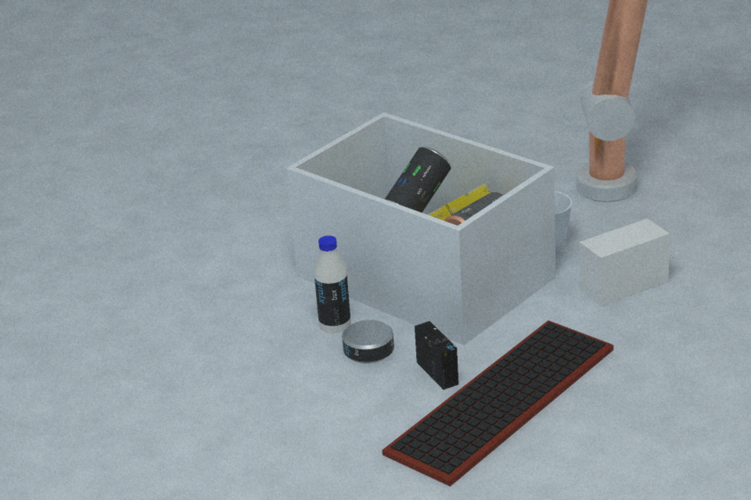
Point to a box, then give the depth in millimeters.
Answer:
(624, 262), 2853 millimeters

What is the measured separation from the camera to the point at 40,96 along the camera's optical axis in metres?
3.753

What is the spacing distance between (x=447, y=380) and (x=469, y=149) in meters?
0.469

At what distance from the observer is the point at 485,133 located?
3.457 metres

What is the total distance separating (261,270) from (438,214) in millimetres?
386

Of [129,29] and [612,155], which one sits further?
[129,29]

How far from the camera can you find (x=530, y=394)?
2.641 metres

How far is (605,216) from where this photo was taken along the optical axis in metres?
3.137

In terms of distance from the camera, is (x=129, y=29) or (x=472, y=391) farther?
(x=129, y=29)

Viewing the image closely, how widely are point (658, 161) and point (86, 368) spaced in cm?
120.8

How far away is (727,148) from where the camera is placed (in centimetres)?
333.7

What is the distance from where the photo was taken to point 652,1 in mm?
3998

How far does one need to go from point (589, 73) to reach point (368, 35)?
55.7cm

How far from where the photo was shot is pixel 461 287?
2.740 m

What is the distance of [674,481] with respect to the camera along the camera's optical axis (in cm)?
245.8

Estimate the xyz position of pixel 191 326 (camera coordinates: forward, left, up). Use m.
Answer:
(2.901, 0.317, -0.131)

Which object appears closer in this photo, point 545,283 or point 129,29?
point 545,283

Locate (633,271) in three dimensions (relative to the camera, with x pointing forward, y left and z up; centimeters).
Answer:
(287.2, -43.9, -3.7)
